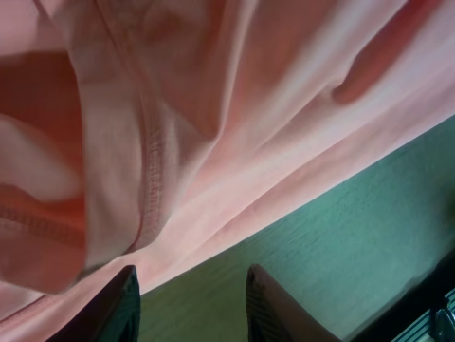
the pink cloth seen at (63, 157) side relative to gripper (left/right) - Left
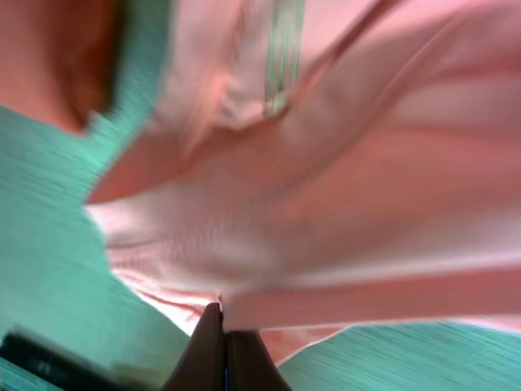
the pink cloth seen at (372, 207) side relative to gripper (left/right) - Right
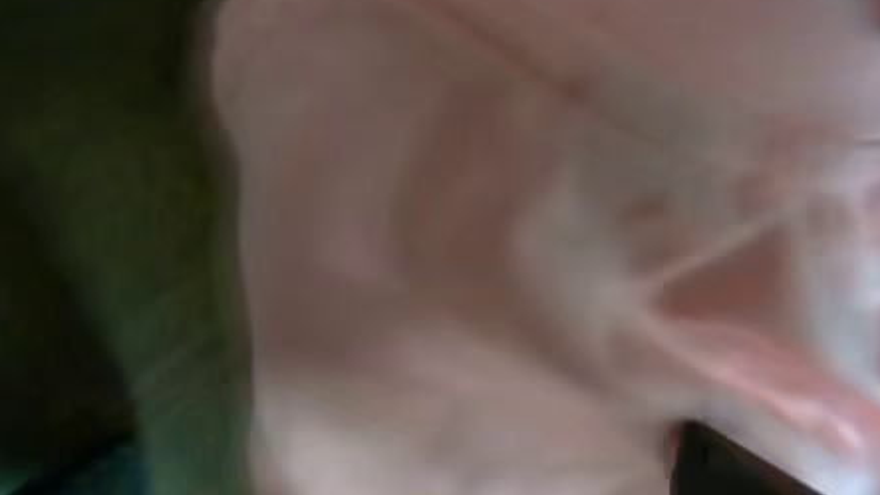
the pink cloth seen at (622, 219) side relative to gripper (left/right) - Right
